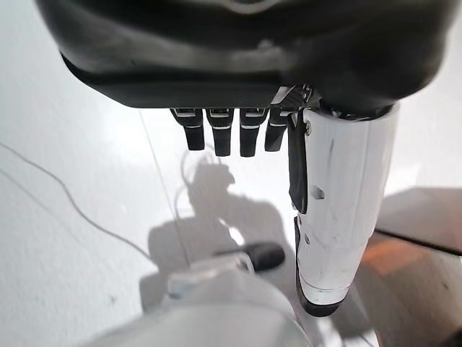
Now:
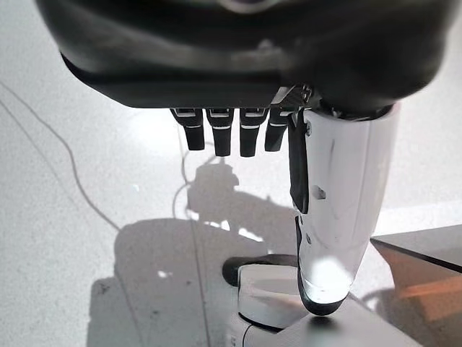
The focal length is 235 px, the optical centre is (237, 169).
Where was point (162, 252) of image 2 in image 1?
[157, 259]
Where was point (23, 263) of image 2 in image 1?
[37, 290]
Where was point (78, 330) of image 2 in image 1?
[97, 336]
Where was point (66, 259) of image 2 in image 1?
[75, 280]
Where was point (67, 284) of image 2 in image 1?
[80, 301]
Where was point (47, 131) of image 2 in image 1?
[34, 172]
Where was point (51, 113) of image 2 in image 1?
[34, 155]
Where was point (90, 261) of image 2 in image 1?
[96, 278]
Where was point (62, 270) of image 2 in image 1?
[73, 289]
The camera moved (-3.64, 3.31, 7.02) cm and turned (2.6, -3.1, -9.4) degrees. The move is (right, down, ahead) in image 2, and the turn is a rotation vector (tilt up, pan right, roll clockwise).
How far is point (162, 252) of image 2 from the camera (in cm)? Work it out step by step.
Match in image 1: (157, 259)
Lens distortion: small
Without the rotation = (157, 259) rotated by (-2.6, 3.1, 9.4) degrees = (155, 256)
Parallax in x = 155 − 162 = -7 px, too small to triangulate
Depth ≈ 41.9 cm
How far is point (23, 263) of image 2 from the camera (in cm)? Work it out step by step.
Match in image 1: (37, 290)
Lens distortion: small
Without the rotation = (37, 290) rotated by (-2.6, 3.1, 9.4) degrees = (37, 265)
Parallax in x = 37 − 23 = 14 px
Pixels from centre = 37 − 237 = -200 px
Depth = (focal length × move right − pixels from centre × move ahead) / parallax = (235 × (-3.64) − (-200) × 7.02) / 14 = (-855.4 − (-1404)) / 14 = 548.6 / 14 = 39.2 cm
